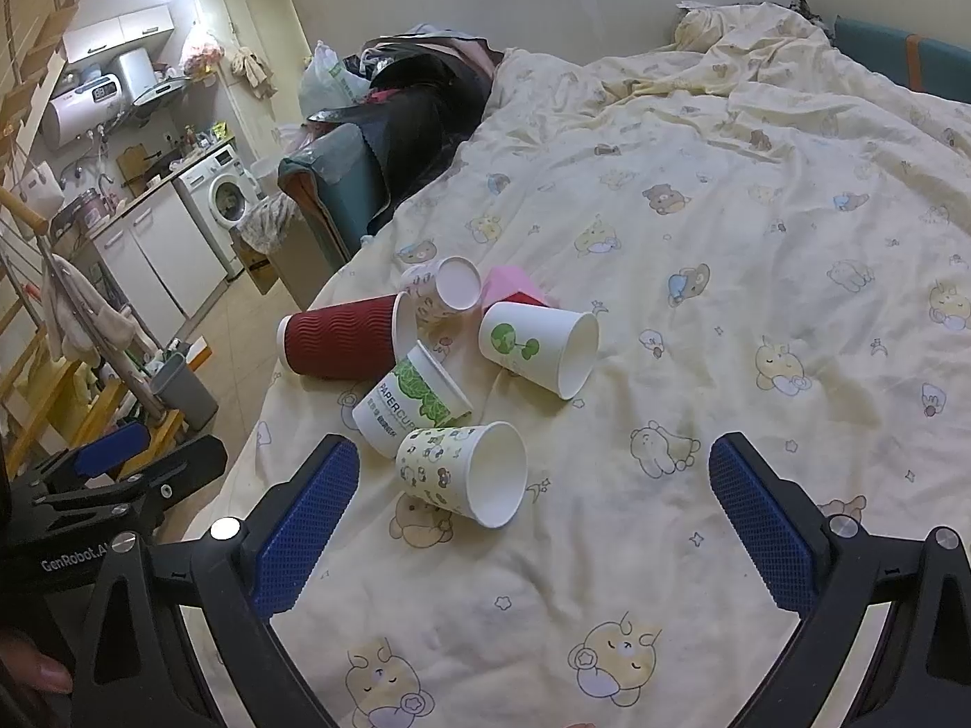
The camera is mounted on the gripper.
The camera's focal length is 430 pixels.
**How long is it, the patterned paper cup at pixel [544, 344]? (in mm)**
96 mm

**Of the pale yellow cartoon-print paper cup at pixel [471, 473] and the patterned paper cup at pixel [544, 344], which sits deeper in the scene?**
the patterned paper cup

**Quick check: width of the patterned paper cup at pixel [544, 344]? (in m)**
0.058 m

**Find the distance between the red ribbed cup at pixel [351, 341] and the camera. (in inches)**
13.9 in

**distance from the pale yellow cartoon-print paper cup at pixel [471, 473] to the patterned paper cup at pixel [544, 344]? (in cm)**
11.2 cm

